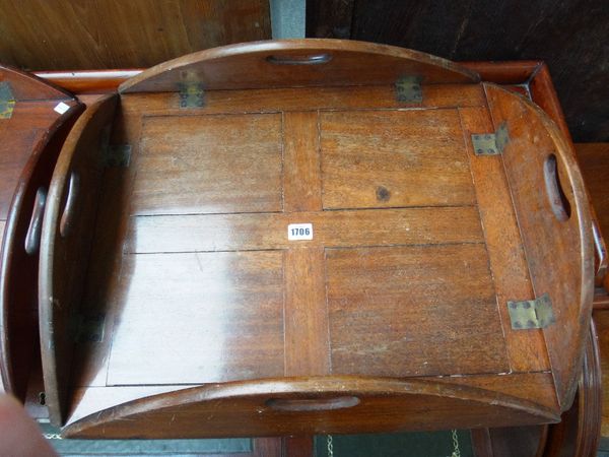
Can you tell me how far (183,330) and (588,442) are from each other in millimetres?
845

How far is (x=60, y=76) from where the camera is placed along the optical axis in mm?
1074

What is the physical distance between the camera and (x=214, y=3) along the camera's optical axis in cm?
115

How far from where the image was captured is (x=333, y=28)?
1166mm

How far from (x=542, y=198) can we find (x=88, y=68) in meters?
1.20

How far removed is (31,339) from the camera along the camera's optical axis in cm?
87

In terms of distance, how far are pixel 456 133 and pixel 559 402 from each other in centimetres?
52

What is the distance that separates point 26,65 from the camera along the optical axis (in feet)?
4.26

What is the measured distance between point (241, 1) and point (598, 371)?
3.74 feet

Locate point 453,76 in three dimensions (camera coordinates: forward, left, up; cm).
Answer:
(97, -30, 31)

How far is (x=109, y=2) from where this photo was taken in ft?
3.77

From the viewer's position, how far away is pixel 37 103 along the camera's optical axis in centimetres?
106

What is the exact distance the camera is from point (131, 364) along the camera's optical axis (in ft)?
2.57

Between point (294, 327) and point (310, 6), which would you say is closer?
point (294, 327)

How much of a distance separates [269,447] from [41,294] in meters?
0.87

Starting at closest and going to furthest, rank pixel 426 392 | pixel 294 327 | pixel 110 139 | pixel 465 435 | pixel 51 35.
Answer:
pixel 426 392 → pixel 294 327 → pixel 110 139 → pixel 51 35 → pixel 465 435

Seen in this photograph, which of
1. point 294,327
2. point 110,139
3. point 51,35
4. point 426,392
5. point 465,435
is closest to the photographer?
point 426,392

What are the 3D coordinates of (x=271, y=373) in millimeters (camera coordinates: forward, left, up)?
(771, 54, -235)

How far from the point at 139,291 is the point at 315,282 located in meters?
0.31

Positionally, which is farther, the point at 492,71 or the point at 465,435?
the point at 465,435

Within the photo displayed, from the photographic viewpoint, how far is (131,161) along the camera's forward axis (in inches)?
36.8

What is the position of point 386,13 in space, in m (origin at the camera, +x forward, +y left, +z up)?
(1.14, -0.20, 0.52)

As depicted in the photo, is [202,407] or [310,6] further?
[310,6]
